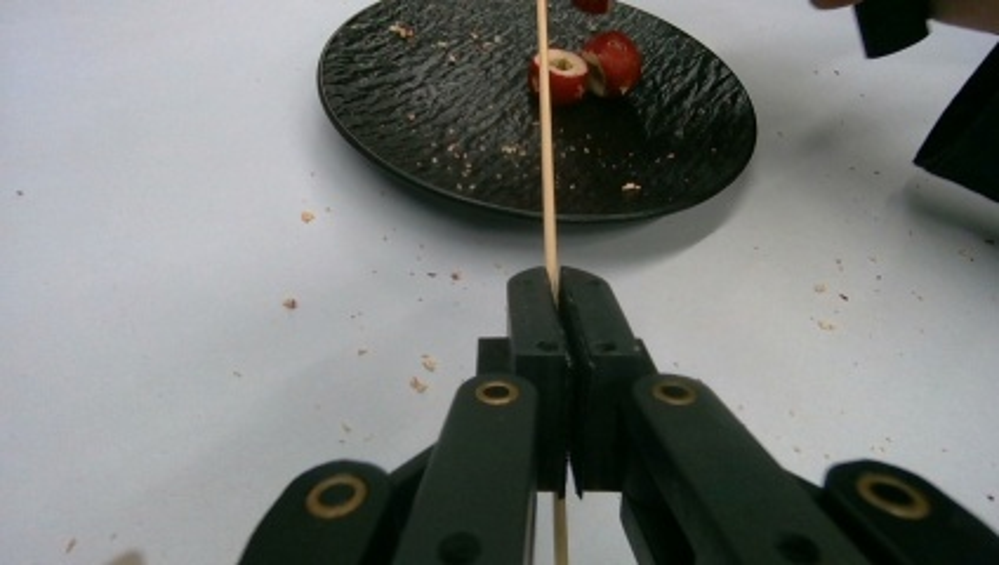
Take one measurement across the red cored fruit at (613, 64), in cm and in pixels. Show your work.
True span ≈ 2.4 cm
Edges: (587, 64), (639, 64)
Apparent span = 639 − 587 = 52 px
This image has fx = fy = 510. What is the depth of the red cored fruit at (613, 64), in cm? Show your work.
Distance from the camera = focal length × true span ÷ apparent span = 510 × 2.4 ÷ 52 = 23.5 cm
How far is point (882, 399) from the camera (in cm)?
17.5
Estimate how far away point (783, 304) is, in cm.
19.8
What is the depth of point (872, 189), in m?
0.253
